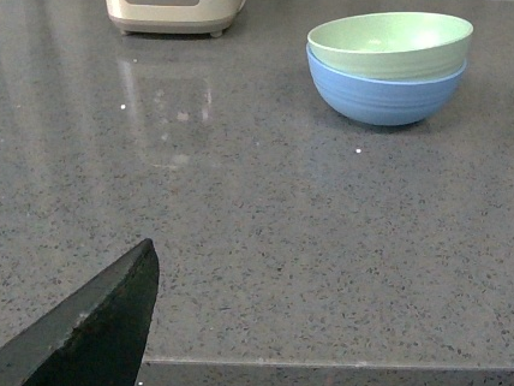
Input: L/R offset to the green bowl at column 376, row 39 from the tips?
1. 5.6 centimeters left
2. 5.6 centimeters right
Output: 2
Input: distance gripper fingertips→the blue bowl at column 382, row 102?
1. 15.2 centimeters
2. 4.7 centimeters
3. 8.4 centimeters
4. 27.5 centimeters
Output: 4
Input: Please report the distance between the lens and the green bowl at column 376, row 39.
1. 73.9 centimeters
2. 45.1 centimeters
Output: 2
